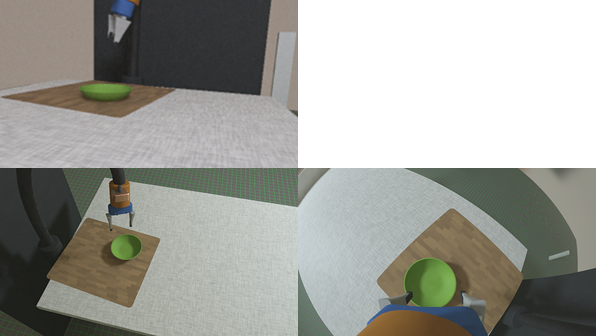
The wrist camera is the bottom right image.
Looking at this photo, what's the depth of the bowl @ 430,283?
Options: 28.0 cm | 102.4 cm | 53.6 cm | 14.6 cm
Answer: 28.0 cm
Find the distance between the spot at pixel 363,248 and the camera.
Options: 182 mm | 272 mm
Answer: 272 mm
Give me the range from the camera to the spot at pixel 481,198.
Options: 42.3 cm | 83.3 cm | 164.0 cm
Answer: 164.0 cm
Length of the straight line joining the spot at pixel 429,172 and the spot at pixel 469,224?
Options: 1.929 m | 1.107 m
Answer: 1.929 m
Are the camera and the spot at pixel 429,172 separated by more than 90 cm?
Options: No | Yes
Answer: Yes
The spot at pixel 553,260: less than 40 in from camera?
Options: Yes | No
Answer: No
